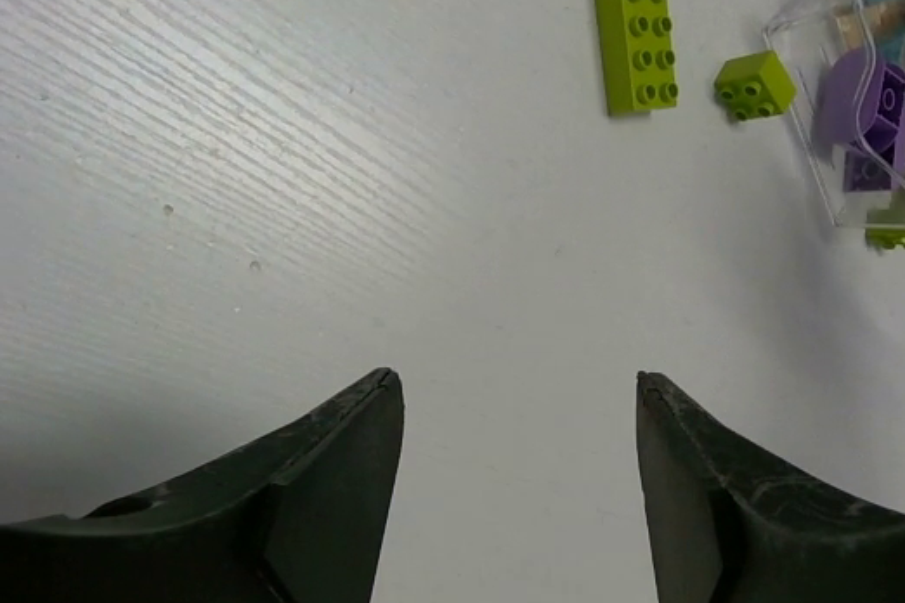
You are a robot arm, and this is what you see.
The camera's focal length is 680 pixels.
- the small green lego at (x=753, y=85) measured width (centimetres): 4.0
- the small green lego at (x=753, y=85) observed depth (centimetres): 37.4
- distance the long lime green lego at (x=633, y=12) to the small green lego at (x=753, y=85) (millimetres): 89
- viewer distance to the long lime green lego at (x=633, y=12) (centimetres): 32.7
